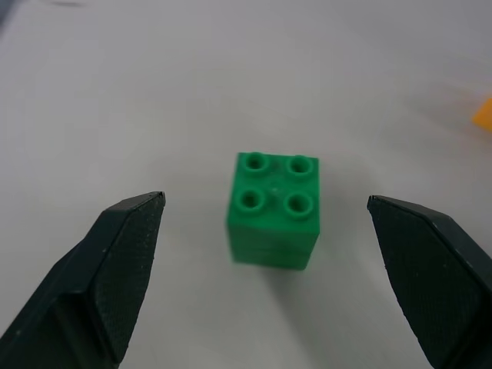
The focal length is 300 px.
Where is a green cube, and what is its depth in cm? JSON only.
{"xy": [274, 207], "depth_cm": 10.3}
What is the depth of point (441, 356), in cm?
6.4
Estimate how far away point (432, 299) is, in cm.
6.8
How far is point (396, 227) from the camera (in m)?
0.085
